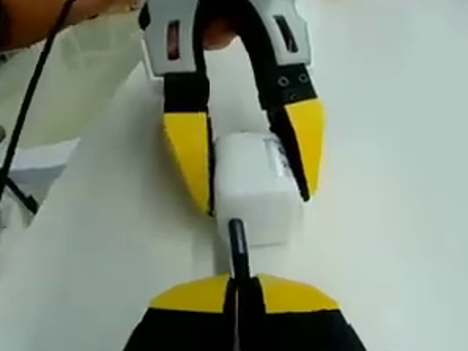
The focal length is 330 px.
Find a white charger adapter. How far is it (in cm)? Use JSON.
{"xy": [257, 191], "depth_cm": 13.8}
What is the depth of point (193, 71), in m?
0.164
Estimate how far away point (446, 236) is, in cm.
14.6
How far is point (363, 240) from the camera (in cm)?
15.2
